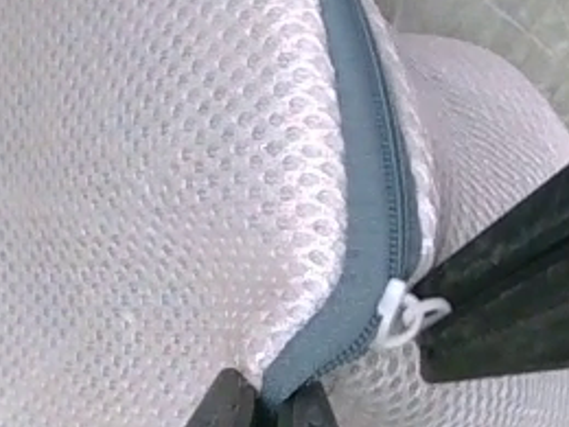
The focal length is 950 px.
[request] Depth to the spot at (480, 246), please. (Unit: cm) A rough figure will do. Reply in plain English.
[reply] 13 cm from the camera.
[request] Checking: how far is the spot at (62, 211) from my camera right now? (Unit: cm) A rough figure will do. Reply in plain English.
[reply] That's 18 cm.
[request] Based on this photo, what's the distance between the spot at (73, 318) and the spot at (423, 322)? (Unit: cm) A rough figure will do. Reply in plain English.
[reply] It comes to 7 cm.
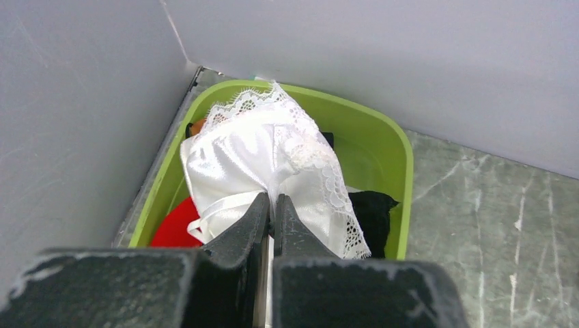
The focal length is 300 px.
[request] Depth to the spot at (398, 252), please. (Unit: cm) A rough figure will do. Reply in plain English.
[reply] 31 cm from the camera.
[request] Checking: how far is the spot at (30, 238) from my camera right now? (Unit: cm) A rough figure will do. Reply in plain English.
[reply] That's 29 cm.
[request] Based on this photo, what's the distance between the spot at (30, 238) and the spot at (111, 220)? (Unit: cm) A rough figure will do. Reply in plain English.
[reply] It comes to 12 cm.
